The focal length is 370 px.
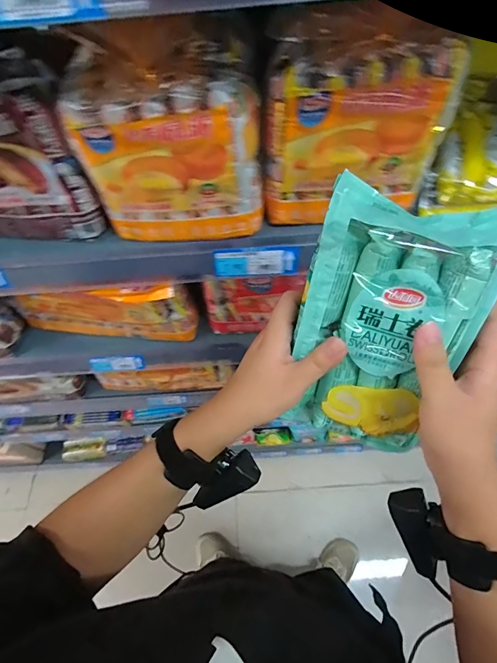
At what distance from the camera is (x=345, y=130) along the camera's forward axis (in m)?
0.344

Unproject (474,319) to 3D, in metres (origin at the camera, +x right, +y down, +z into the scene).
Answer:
(0.170, -0.009, 0.281)

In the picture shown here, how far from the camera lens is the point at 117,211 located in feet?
1.345

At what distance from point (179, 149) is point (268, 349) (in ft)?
0.638

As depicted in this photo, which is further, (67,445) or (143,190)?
(67,445)

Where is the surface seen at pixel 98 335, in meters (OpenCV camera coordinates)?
(-0.283, 0.008, 0.705)

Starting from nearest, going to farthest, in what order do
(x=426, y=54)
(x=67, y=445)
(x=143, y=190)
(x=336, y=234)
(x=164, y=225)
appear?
1. (x=336, y=234)
2. (x=426, y=54)
3. (x=143, y=190)
4. (x=164, y=225)
5. (x=67, y=445)

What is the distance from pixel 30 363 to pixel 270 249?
552mm

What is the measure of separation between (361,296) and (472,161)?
0.279 m

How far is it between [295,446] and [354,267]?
1.163 metres

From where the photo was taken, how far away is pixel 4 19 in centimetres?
22.6

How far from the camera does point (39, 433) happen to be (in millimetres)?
1194

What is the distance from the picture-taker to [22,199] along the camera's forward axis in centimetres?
40.7

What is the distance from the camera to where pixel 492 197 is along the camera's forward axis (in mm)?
428

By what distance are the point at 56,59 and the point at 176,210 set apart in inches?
6.66

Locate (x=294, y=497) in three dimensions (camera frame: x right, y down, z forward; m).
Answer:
(0.180, 0.645, 1.453)

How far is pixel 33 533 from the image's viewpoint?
35.4 centimetres

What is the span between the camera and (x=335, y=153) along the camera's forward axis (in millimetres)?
361

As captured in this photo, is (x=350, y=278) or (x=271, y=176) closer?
(x=350, y=278)

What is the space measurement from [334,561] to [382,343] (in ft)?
3.950

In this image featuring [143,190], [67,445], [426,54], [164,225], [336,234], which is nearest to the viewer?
[336,234]

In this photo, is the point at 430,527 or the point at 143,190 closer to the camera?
the point at 430,527

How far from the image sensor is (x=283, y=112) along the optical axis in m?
0.332
